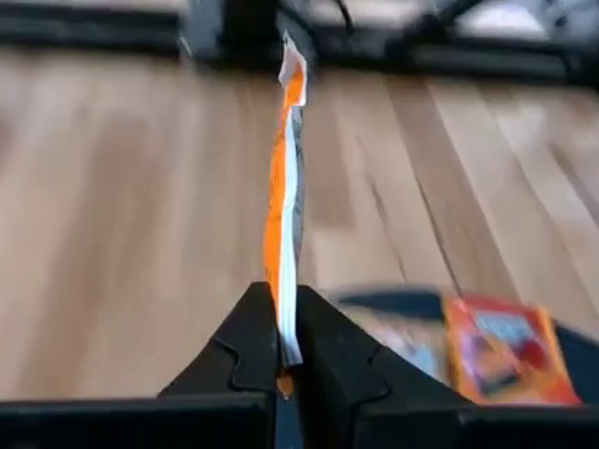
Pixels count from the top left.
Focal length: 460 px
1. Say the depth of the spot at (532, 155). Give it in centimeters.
around 42.0 centimeters
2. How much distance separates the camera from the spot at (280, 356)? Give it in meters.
around 0.080 meters
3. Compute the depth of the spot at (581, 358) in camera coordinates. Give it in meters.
around 0.289 meters
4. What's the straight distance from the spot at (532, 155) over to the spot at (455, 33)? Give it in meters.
around 0.166 meters
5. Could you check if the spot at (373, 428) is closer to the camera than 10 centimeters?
yes
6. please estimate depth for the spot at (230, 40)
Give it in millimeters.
around 433 millimeters
